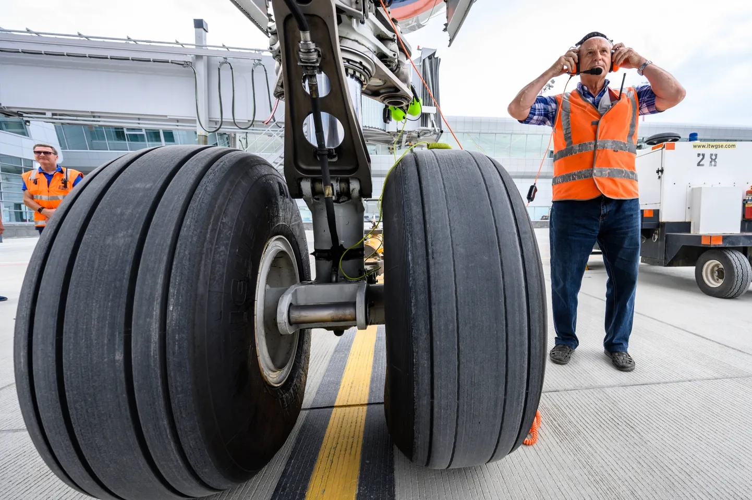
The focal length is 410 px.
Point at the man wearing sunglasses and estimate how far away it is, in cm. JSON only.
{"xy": [47, 184], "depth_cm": 398.3}
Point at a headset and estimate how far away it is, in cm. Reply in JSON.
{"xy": [583, 41], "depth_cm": 194.5}
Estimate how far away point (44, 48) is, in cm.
570.4
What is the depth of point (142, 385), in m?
0.947
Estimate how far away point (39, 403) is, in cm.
95.6
